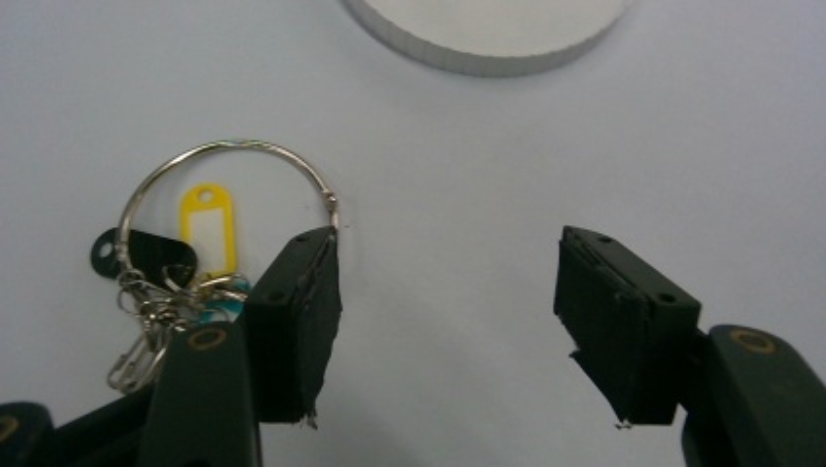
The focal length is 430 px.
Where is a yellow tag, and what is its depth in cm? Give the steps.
Pixel: (207, 230)
Edge pixels: (182, 230), (233, 227)
Size in pixels = √((233 − 182)² + (230 − 227)²) = 51 px
Actual size ≈ 2.2 cm
Distance from the camera = focal length × actual size ÷ size in pixels = 430 × 2.2 ÷ 51 = 18.5 cm
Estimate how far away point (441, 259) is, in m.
0.19
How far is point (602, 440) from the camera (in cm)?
17.6
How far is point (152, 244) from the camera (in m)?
0.17
